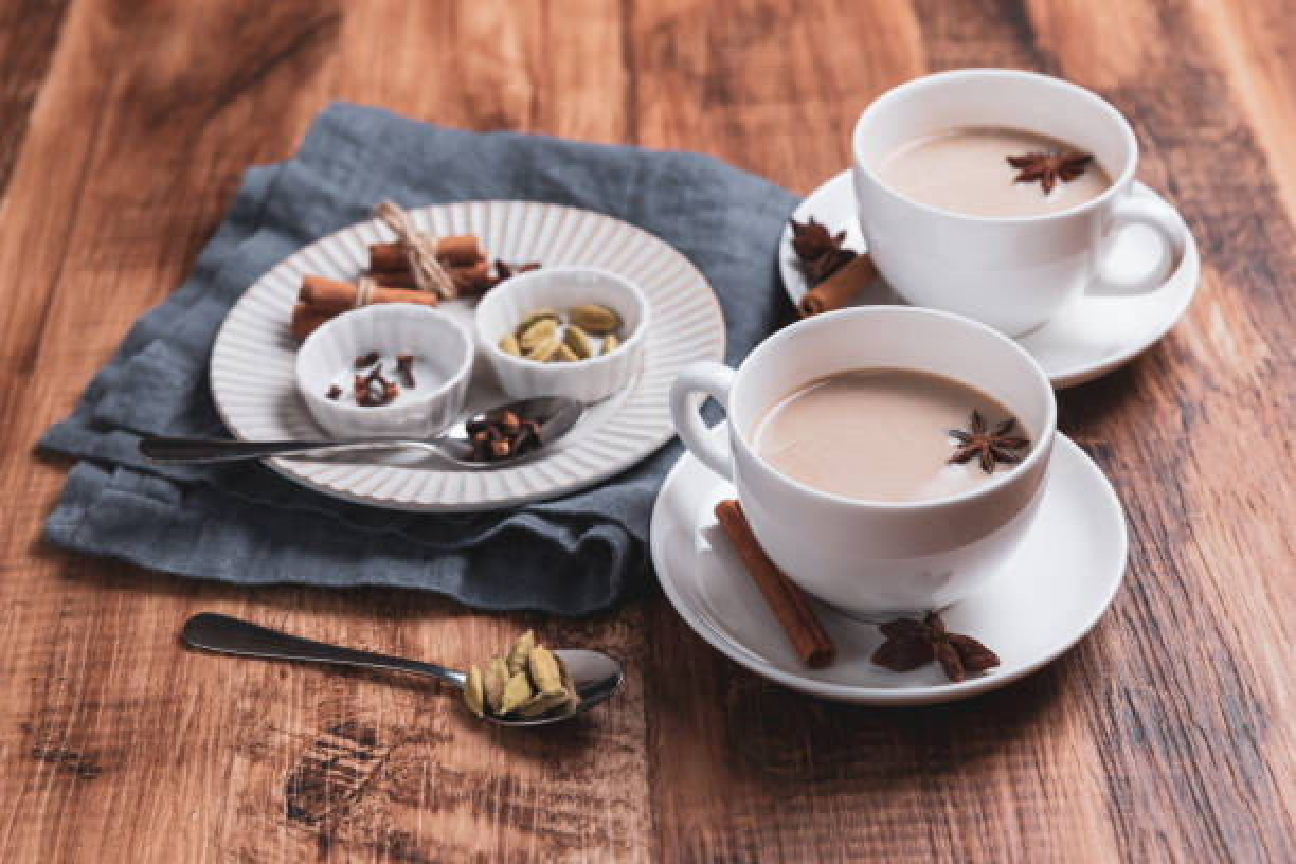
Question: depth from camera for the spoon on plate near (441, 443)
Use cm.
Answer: 69.5

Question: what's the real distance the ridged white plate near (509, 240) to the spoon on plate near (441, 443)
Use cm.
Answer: 12.1

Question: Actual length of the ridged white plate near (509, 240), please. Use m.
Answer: 0.185

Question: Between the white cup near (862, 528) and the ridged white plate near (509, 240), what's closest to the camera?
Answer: white cup

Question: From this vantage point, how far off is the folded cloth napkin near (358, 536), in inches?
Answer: 26.7

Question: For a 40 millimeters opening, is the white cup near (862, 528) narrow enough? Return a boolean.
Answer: false

